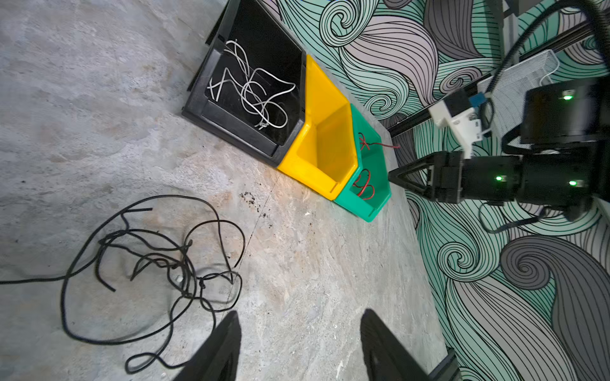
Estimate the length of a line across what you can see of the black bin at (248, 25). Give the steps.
Real span ≈ 12.1 cm
Opposite edges: (207, 53), (304, 104)
Span in the image = sqrt((304 - 207)^2 + (104 - 53)^2) = 110 px
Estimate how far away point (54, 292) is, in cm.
13.8
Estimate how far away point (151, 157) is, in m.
0.20
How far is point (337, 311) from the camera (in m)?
0.32
